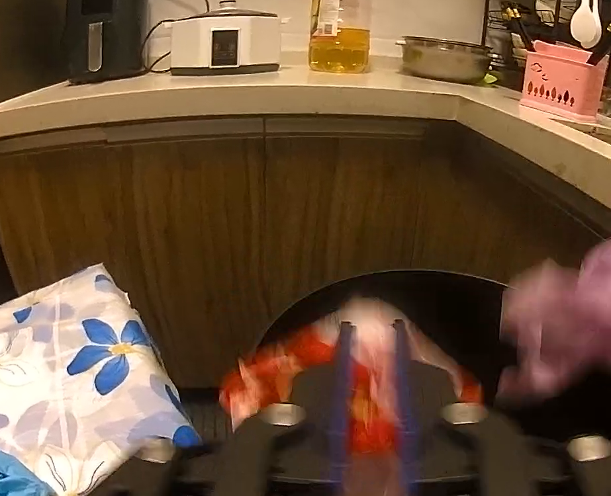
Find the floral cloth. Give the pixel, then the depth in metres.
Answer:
(60, 373), 0.294 metres

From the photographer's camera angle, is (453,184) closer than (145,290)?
Yes

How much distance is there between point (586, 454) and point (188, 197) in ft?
2.369

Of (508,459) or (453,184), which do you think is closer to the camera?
(508,459)

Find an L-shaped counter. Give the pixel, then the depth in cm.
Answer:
(252, 95), 63.0 cm

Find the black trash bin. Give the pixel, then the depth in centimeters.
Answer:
(604, 399), 19.1 centimeters

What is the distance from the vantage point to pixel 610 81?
74.8 centimetres

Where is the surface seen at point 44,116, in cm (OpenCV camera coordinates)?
(-47.7, -22.4, 59.5)

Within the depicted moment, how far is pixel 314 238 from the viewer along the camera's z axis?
78.2 cm

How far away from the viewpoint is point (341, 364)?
10.0 centimetres

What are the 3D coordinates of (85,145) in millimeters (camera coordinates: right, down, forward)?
(-405, -178, 647)

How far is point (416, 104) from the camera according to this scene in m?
0.655

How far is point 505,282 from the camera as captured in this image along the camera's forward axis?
57.0cm

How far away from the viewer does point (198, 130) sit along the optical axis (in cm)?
66.2

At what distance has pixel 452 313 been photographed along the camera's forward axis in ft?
0.964

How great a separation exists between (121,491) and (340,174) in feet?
2.282

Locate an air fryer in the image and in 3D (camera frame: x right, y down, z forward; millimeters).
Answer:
[104, 21], at (-504, -527, 787)

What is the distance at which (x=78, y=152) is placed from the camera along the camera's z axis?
0.651 m

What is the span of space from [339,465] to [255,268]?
29.07 inches

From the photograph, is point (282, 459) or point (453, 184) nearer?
point (282, 459)

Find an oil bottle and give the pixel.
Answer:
(338,21)

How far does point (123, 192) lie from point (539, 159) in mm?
673
